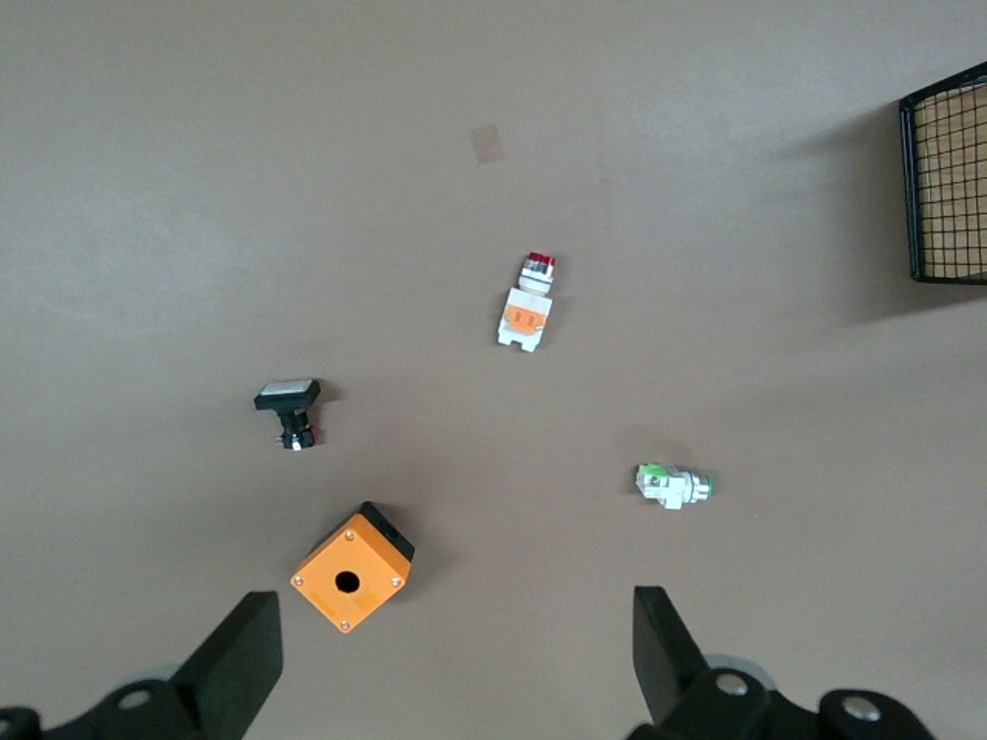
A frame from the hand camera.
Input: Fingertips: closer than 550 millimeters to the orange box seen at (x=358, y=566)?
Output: Yep
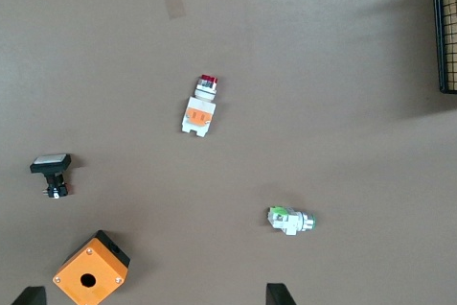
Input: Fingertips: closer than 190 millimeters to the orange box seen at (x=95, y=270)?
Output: Nope
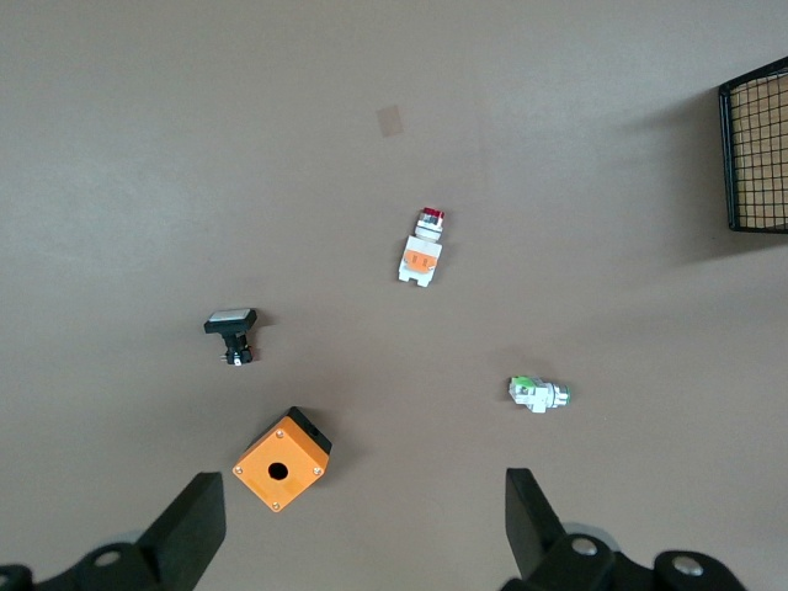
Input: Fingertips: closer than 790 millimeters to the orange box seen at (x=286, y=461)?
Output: Yep
